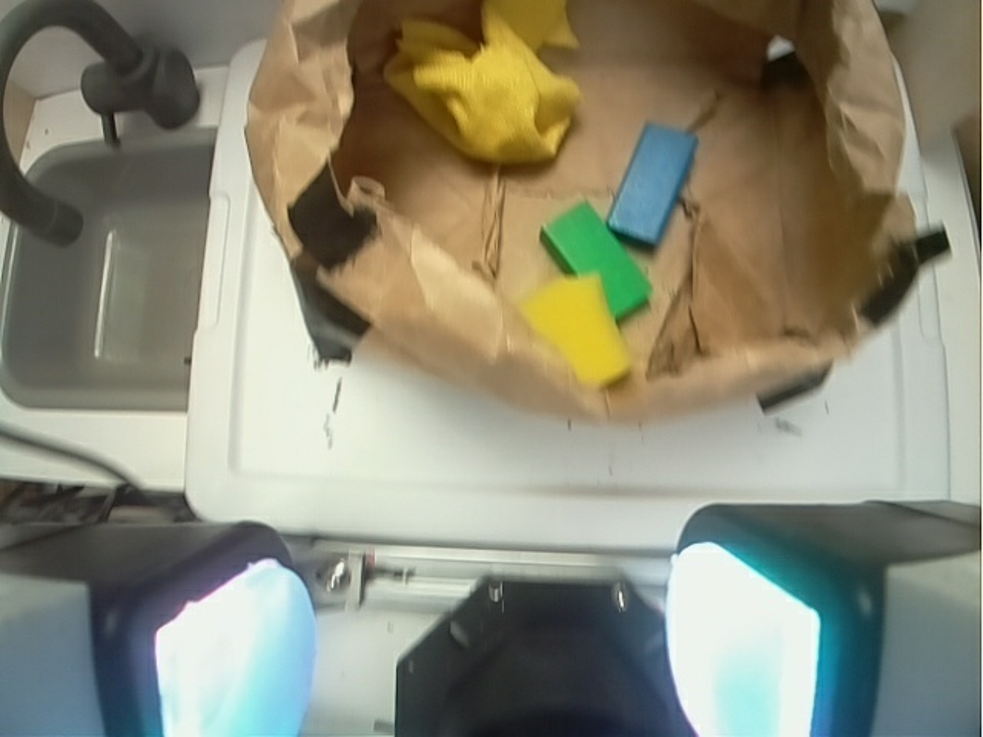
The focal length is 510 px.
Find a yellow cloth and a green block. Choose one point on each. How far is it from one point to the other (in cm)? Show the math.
Yellow cloth: pixel (484, 85), depth ≈ 24.1 cm
Green block: pixel (596, 257), depth ≈ 26.3 cm
Gap across the image ≈ 9.9 cm
Depth gap = 26.3 − 24.1 = 2.2 cm
Straight-line distance = √(gap across the image² + depth gap²) = √(9.9² + 2.2²) = 10.1 cm
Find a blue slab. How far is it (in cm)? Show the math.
Position in the image: (653, 185)
Edges: (630, 240), (675, 129)
Span in the image = √((675 − 630)² + (240 − 129)²) = 120 px
Real span ≈ 6.5 cm
Distance from the camera = focal length × real span / span in the image = 510 × 6.5 / 120 = 27.6 cm
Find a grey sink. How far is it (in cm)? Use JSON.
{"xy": [92, 292], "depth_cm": 30.9}
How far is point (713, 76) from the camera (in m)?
0.273
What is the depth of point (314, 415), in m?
0.284
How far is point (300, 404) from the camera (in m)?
0.285
